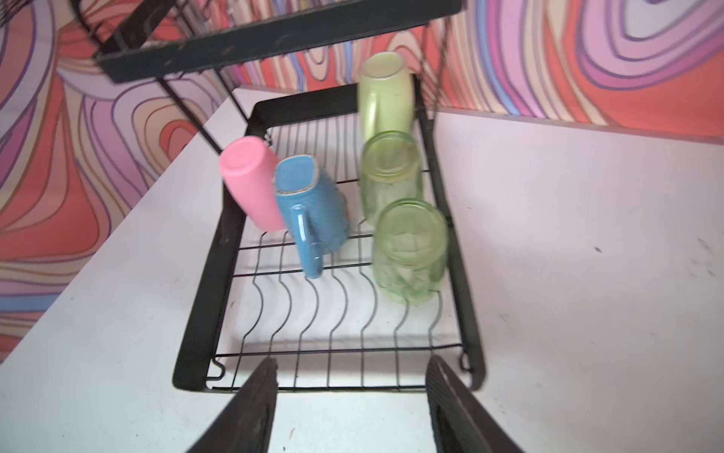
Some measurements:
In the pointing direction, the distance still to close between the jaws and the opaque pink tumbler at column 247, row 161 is 22.7 centimeters.
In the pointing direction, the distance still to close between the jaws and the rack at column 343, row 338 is 13.9 centimeters.
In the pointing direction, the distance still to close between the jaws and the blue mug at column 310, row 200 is 17.9 centimeters.
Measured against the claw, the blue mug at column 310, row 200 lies left.
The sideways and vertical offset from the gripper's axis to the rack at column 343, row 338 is 0.2 centimeters left and 14.6 centimeters down.
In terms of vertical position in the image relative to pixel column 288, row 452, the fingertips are further up.
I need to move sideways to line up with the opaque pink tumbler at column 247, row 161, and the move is 11.0 centimeters left.
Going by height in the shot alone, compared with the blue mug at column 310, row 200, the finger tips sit lower.
